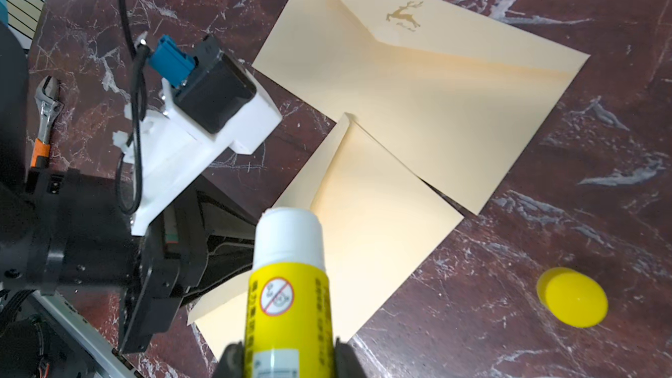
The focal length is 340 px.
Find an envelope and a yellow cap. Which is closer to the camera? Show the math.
Envelope: at (446, 82), depth ≈ 24.0 cm
Yellow cap: at (571, 294), depth ≈ 17.6 cm
Comparison: 17.6 < 24.0
Closer to the camera: yellow cap
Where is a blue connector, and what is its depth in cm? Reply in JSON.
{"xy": [174, 65], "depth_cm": 15.0}
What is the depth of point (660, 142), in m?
0.185
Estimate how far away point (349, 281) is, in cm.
25.3
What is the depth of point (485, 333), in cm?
21.0
